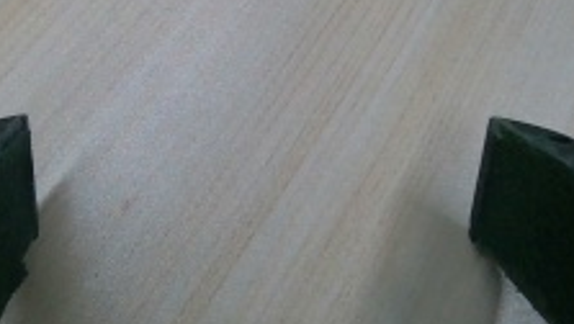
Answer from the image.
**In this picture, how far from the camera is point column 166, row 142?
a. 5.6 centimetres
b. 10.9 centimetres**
b. 10.9 centimetres

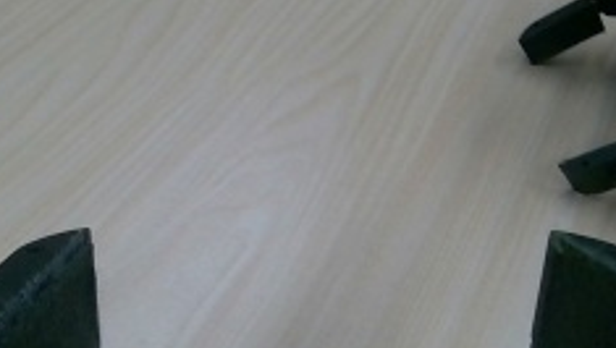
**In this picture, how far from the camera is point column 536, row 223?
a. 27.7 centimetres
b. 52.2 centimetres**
a. 27.7 centimetres

